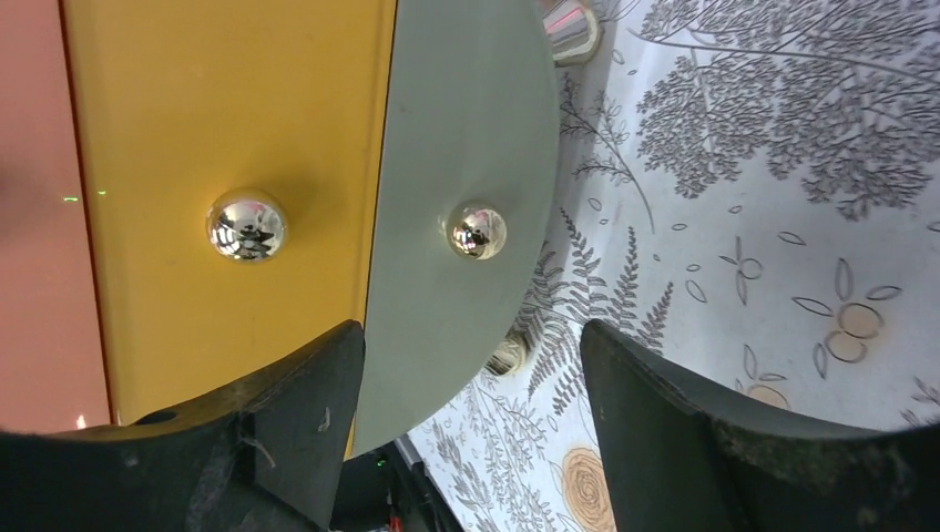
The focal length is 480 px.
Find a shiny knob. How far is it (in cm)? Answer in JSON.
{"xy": [246, 224], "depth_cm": 13.5}
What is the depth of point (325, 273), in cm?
16.1
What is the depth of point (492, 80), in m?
0.16
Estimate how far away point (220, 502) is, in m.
0.07
